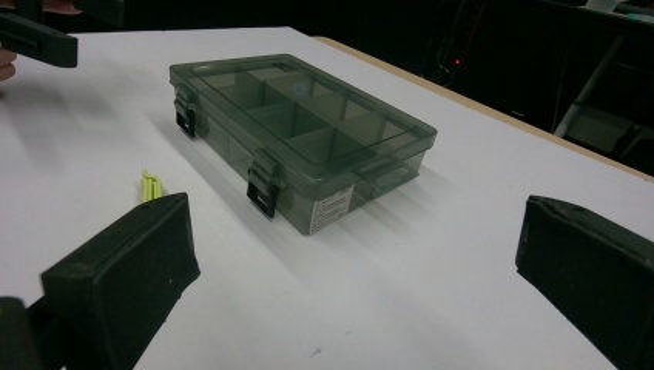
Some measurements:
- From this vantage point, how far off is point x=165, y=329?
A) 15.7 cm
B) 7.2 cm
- A
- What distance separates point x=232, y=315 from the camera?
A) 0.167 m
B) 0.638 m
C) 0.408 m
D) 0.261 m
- A
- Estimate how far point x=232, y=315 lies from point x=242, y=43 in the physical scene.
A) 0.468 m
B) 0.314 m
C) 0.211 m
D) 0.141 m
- A
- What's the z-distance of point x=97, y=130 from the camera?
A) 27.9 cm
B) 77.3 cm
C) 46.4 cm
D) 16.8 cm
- A
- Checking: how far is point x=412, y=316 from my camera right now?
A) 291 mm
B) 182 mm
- B
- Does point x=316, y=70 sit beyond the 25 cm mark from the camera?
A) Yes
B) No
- A
